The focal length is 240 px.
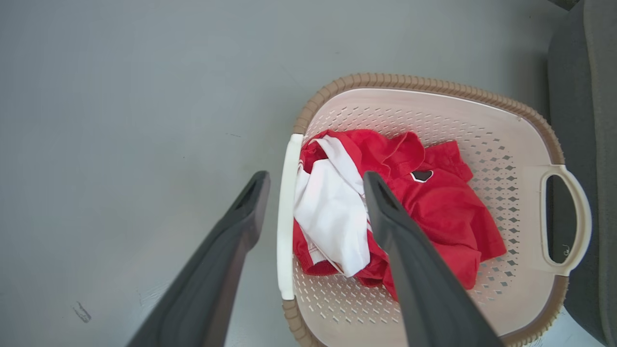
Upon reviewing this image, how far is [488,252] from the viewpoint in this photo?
244mm

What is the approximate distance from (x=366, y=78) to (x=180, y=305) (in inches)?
6.49

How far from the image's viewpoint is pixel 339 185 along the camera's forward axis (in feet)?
0.70

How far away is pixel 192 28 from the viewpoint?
0.843ft

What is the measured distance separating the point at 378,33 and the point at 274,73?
13.6 centimetres

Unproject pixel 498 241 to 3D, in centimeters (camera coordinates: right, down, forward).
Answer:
(20.1, 8.0, 24.1)

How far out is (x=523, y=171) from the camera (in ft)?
0.76

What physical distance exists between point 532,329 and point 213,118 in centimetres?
34.3

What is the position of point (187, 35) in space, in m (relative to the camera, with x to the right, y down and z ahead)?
(-0.131, -0.143, 0.255)

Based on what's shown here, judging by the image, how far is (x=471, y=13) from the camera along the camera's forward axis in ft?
1.07

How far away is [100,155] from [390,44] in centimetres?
34.2

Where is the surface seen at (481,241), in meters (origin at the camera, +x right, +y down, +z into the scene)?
(0.186, 0.080, 0.247)

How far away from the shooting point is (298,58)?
0.27 m

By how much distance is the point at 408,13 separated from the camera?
0.30m

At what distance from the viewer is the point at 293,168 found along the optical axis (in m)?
0.13

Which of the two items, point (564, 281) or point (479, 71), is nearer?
point (564, 281)

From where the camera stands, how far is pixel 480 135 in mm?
240

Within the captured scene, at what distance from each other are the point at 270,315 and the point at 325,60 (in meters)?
0.29

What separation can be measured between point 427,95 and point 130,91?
28.6 centimetres

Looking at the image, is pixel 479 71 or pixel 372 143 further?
pixel 479 71

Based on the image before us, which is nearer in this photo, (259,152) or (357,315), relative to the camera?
(357,315)
